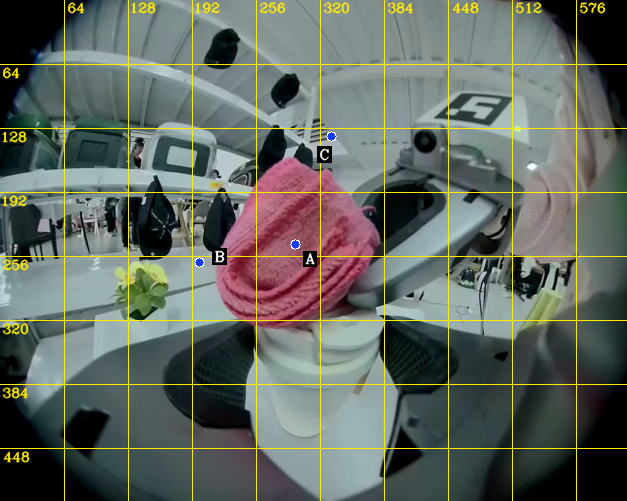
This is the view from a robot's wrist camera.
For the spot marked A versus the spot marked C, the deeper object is the spot marked C.
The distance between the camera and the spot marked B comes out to 680 mm.
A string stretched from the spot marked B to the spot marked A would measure 893 mm.
